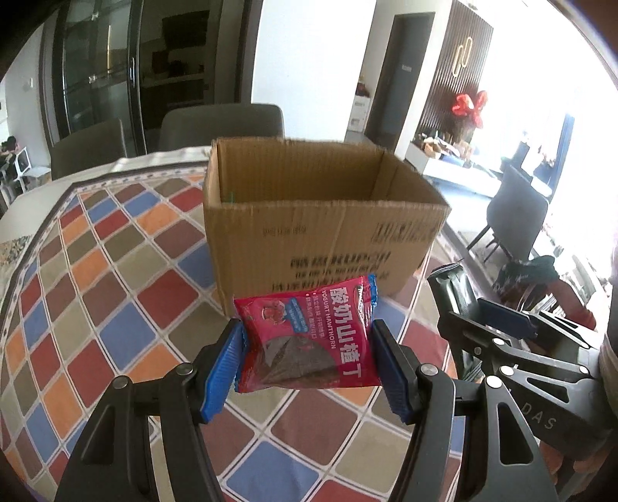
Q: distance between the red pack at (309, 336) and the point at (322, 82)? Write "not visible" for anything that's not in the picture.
1.41 metres.

